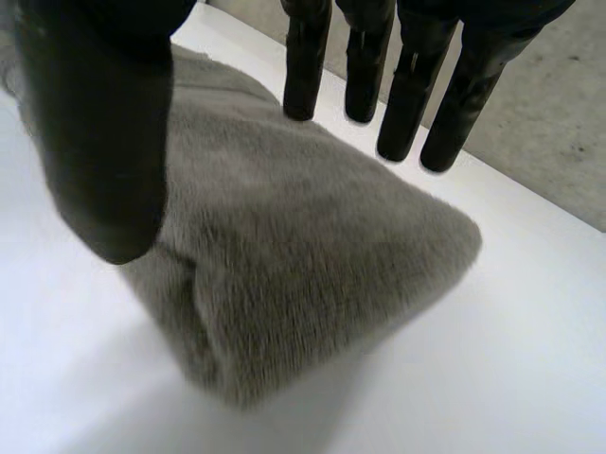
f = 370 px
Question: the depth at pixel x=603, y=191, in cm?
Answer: about 49.1 cm

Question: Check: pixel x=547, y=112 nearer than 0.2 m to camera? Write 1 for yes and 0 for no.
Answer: 0

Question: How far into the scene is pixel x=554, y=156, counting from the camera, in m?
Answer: about 0.514 m

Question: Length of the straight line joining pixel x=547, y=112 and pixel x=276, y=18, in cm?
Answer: about 51.6 cm

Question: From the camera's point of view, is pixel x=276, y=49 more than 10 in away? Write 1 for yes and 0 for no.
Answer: 1

